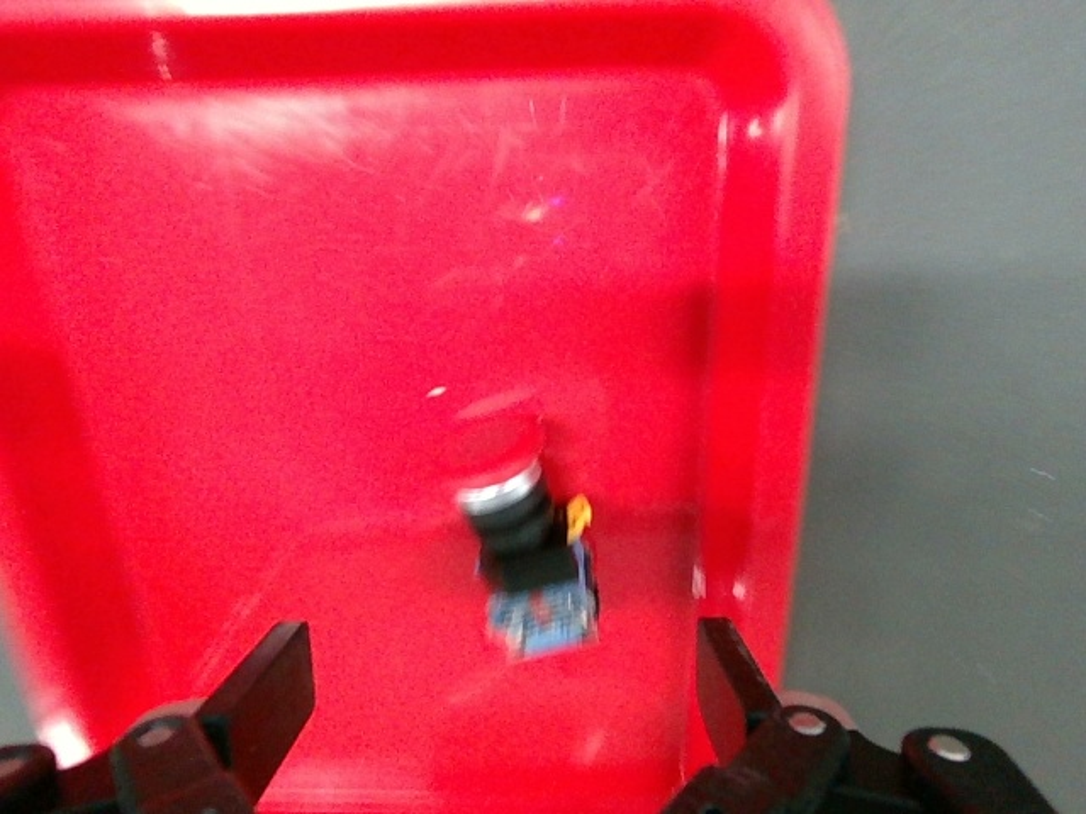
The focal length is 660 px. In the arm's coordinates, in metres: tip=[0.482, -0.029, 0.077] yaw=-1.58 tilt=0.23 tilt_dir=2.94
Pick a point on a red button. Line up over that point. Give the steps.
Red button: at (518, 551)
Where the gripper would land: (522, 562)
Offset right in the image ≈ -0.001 m
Offset up in the image ≈ 0.003 m
Image right, in the arm's axes = (cos(yaw), sin(yaw)) = (cos(-1.58), sin(-1.58)) = (-0.009, -1.000)
Image up, in the arm's axes = (-sin(yaw), cos(yaw)) = (1.000, -0.009)
Move = offset right · image right + offset up · image up = -0.001 · (-0.009, -1.000) + 0.003 · (1.000, -0.009) = (0.003, 0.001) m
Target = tip + move = (0.482, -0.029) + (0.003, 0.001) = (0.485, -0.028) m
Length of the move = √(0.003² + 0.001²) = 0.003 m
Lined up to begin with (within 0.02 m)? 0.003 < 0.02, so yes
